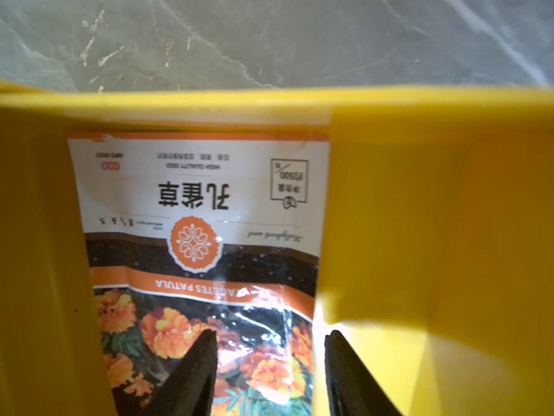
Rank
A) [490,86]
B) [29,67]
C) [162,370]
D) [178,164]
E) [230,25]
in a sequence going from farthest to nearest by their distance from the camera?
1. [29,67]
2. [230,25]
3. [490,86]
4. [162,370]
5. [178,164]

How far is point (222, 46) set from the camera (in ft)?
0.54

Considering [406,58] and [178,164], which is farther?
[406,58]

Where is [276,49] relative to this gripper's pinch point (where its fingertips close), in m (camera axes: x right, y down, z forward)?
(0.004, -0.150, 0.062)

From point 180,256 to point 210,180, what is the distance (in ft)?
0.12

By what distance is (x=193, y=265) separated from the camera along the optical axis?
4.09 inches

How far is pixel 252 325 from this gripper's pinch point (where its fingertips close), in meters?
0.01

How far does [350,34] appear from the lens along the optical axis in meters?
0.15

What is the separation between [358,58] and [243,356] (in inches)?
6.69

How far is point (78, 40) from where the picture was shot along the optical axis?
185mm

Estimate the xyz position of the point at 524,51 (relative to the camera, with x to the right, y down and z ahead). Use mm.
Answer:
(132, -78, 133)

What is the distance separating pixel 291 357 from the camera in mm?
105

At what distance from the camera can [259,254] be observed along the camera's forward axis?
0.10m

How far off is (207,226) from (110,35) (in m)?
0.19

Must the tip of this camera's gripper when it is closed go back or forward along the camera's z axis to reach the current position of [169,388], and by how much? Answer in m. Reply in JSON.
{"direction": "back", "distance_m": 0.030}

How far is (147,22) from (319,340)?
22.9 centimetres

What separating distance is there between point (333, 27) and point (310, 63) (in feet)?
0.07

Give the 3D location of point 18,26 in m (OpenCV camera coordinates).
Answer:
(-0.228, -0.148, 0.194)

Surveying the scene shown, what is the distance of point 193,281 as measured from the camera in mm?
105

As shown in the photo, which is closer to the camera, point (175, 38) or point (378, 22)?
point (378, 22)

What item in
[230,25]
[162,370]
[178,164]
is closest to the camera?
[178,164]

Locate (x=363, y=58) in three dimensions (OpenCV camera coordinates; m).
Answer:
(0.053, -0.086, 0.148)

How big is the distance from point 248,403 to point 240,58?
19.2cm

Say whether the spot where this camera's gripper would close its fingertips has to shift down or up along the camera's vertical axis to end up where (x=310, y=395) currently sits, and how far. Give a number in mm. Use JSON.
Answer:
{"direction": "down", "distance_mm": 30}

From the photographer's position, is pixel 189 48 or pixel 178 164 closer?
pixel 178 164

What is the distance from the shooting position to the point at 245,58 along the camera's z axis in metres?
0.16

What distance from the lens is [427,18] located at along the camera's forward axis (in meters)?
0.14
